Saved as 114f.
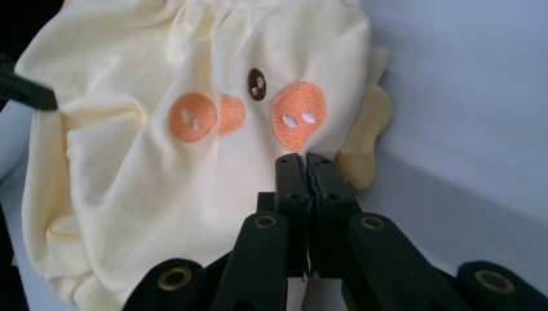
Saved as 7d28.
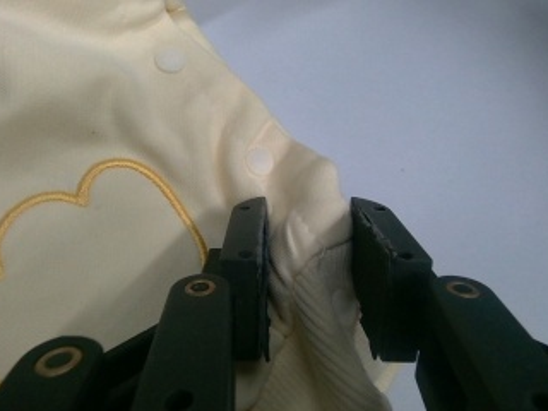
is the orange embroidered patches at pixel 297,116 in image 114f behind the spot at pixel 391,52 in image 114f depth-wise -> no
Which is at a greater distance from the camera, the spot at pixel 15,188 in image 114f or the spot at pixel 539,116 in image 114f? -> the spot at pixel 15,188 in image 114f
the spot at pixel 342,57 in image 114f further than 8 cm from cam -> yes
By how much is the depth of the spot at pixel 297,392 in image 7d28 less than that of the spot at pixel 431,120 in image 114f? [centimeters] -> 4.9 cm
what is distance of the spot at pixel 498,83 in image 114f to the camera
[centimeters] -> 12.2 cm
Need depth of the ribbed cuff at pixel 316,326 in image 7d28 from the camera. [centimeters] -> 8.1 cm
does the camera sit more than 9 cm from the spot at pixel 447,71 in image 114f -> yes
